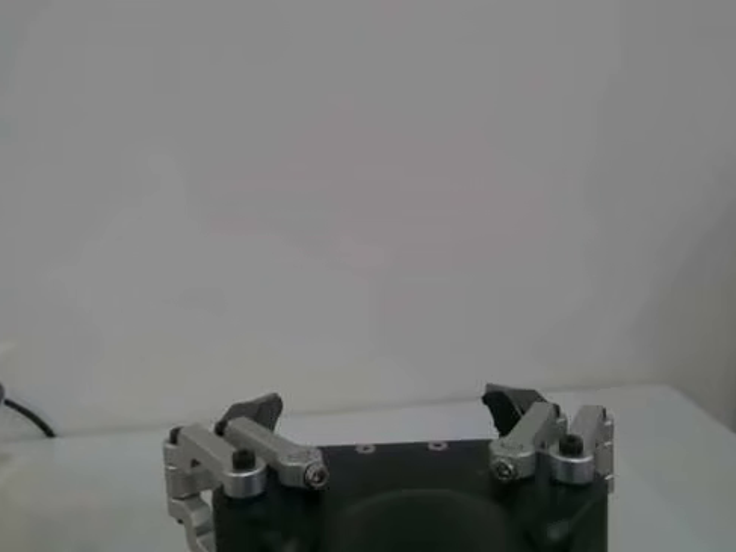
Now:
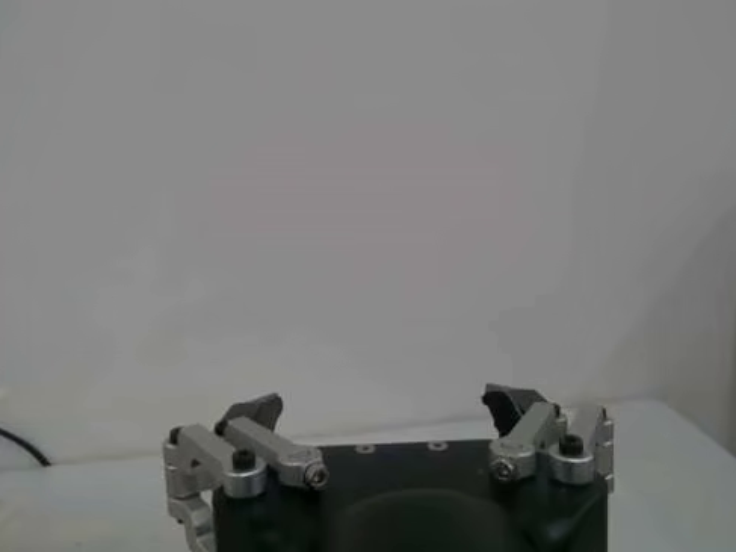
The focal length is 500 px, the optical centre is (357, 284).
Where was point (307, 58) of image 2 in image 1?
[320, 30]
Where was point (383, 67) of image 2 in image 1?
[396, 41]
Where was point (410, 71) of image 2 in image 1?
[424, 46]
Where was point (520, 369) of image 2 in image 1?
[526, 351]
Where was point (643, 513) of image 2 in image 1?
[648, 490]
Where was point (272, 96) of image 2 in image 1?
[284, 68]
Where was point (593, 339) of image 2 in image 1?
[600, 322]
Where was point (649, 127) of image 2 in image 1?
[663, 108]
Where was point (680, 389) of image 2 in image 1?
[686, 374]
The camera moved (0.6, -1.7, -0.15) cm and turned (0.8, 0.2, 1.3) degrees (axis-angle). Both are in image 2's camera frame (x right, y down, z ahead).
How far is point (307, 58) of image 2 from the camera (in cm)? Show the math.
Match in image 1: (320, 30)
Lens distortion: small
Corrected for the turn = (320, 30) rotated by (-0.8, -0.2, -1.3) degrees = (313, 40)
Shift in y = 40 - 58 = -18 px
Pixels from centre = 40 - 284 = -244 px
Depth = (focal length * move down - pixels from centre * move ahead) / shift = (500 * (-1.7) - (-244) * (-0.15)) / (-18) = (-850 - 36.6) / (-18) = -886.6 / (-18) = 49.3 cm
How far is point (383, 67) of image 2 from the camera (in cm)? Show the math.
Match in image 1: (396, 41)
Lens distortion: small
Corrected for the turn = (396, 41) rotated by (-0.8, -0.2, -1.3) degrees = (389, 49)
Shift in y = 49 - 67 = -18 px
Pixels from centre = 49 - 284 = -235 px
Depth = (focal length * move down - pixels from centre * move ahead) / shift = (500 * (-1.7) - (-235) * (-0.15)) / (-18) = (-850 - 35.25) / (-18) = -885.25 / (-18) = 49.2 cm
